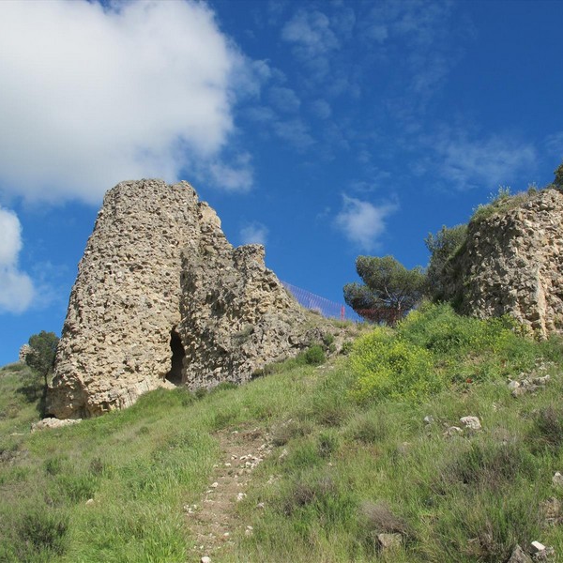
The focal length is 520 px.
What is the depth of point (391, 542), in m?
4.645
